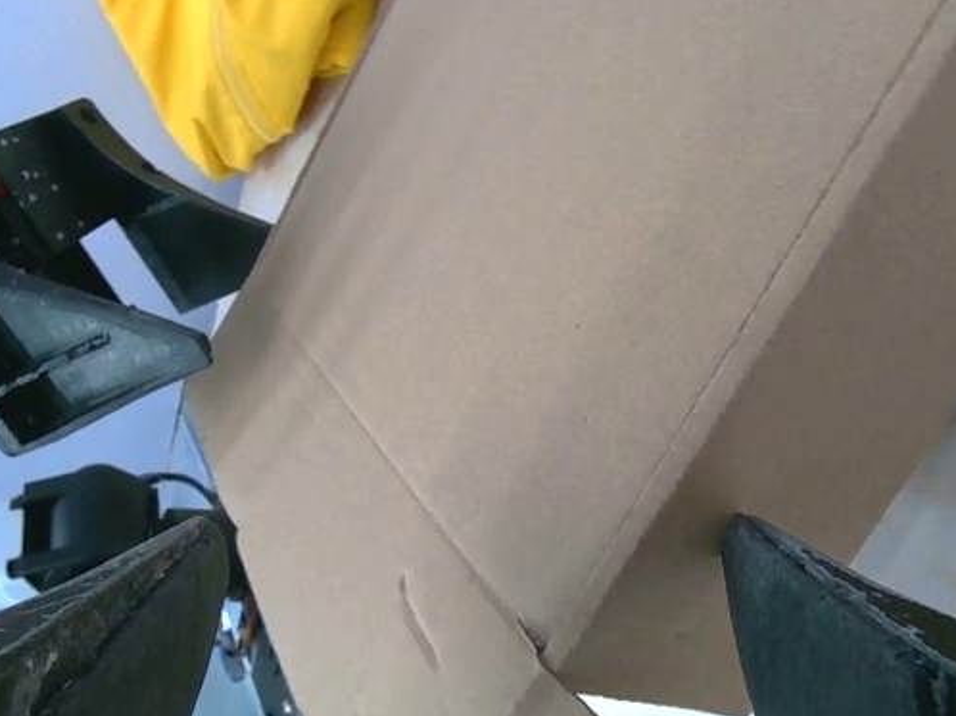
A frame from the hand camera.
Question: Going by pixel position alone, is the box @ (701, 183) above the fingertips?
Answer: Yes.

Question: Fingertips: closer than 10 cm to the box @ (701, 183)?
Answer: Yes.

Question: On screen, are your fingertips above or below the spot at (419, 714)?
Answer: Above.

